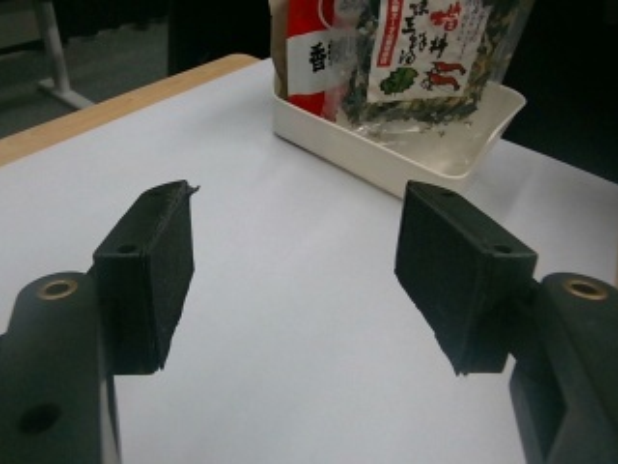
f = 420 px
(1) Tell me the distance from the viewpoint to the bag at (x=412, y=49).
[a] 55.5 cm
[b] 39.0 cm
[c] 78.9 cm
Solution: b
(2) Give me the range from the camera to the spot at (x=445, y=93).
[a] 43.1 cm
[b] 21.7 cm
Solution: a
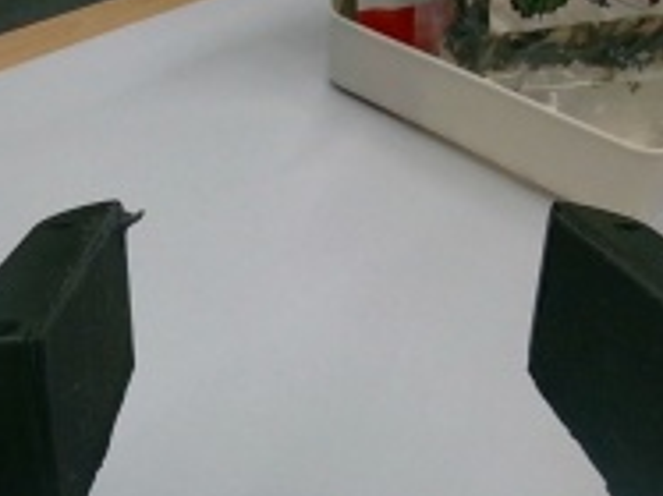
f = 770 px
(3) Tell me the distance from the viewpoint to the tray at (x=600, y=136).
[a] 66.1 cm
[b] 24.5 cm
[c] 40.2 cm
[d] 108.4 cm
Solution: c
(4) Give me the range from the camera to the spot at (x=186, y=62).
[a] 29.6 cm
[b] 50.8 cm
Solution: b
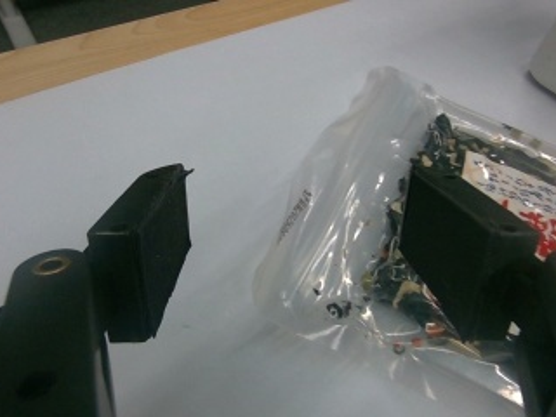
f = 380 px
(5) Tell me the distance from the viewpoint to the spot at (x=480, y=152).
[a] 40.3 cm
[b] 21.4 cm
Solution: b
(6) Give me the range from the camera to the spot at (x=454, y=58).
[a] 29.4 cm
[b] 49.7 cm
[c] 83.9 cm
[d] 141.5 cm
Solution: a
